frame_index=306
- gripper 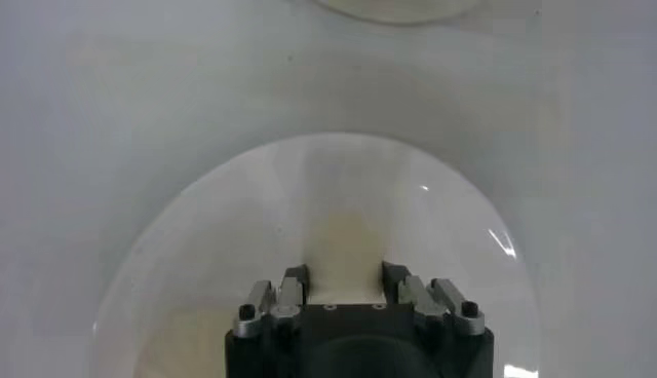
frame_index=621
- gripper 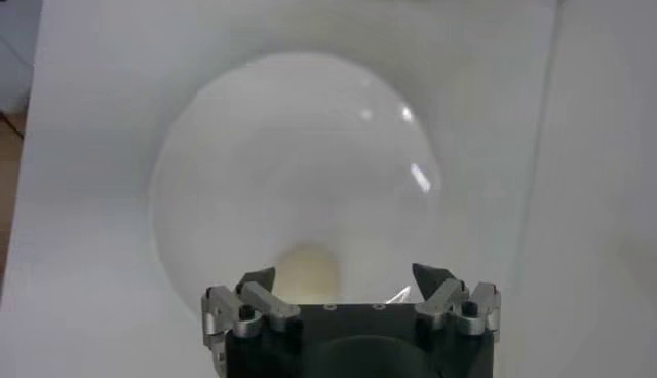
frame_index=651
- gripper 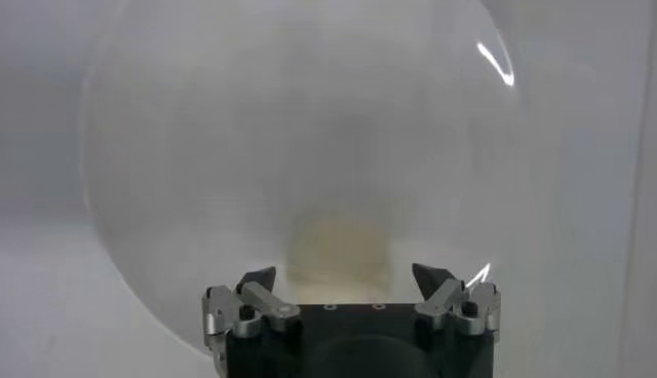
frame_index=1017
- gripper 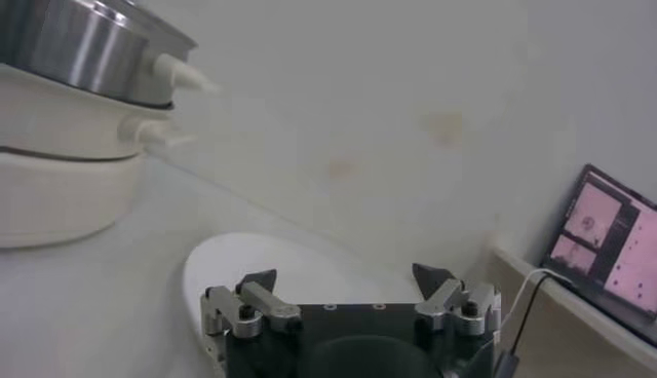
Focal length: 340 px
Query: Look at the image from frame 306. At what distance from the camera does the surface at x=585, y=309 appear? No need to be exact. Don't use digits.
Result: Twelve inches
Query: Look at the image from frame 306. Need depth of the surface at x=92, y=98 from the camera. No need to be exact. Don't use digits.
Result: Nine inches
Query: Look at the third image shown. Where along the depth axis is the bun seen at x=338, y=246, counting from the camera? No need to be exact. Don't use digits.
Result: Ten inches
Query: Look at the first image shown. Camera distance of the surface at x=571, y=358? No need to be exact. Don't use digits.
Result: Twelve inches
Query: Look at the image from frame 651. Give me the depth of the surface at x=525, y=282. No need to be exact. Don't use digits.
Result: Twelve inches
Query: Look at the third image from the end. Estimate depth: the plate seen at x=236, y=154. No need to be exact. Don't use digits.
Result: Thirteen inches
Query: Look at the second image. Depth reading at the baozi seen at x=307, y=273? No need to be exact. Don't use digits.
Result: Fifteen inches
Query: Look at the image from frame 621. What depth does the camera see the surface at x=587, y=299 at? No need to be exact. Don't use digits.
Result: Sixteen inches
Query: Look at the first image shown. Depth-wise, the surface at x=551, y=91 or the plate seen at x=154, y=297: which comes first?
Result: The plate seen at x=154, y=297
